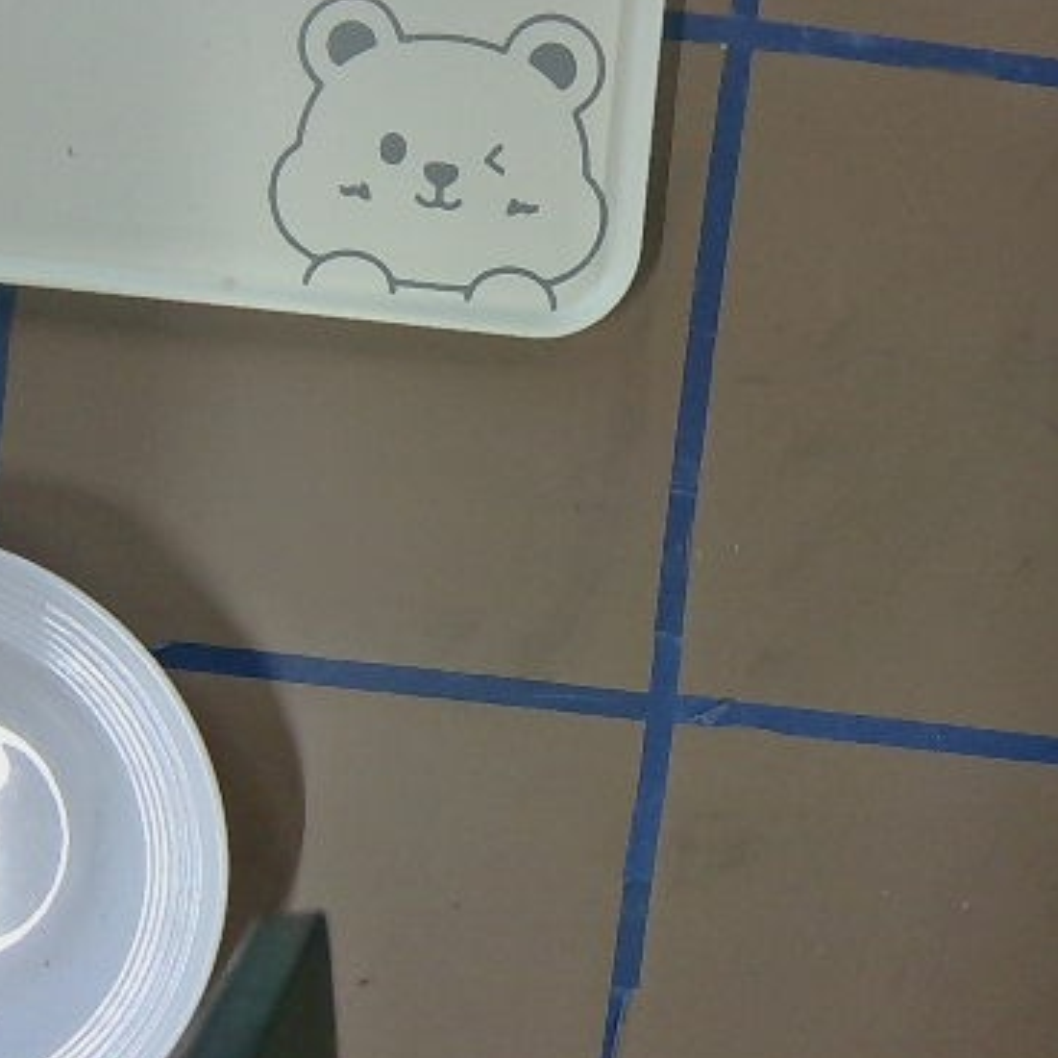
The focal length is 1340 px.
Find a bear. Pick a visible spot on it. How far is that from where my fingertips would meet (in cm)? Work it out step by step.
Where the fingertips would meet: pixel (730, 935), depth ≈ 16.0 cm
Bear: pixel (436, 165), depth ≈ 46.6 cm
Forward = object depth - fingertip depth = 46.6 - 16.0 = 30.6 cm
Right of the fingertips ≈ -8.0 cm
Down from the fingertips ≈ -15.7 cm
Straight-line distance = sqrt(forward^2 + right^2 + down^2) = sqrt(30.6^2 + (-8.0)^2 + (-15.7)^2) = 35.3 cm
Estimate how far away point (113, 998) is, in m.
0.46
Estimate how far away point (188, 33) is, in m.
0.46
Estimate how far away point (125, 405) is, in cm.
46.8
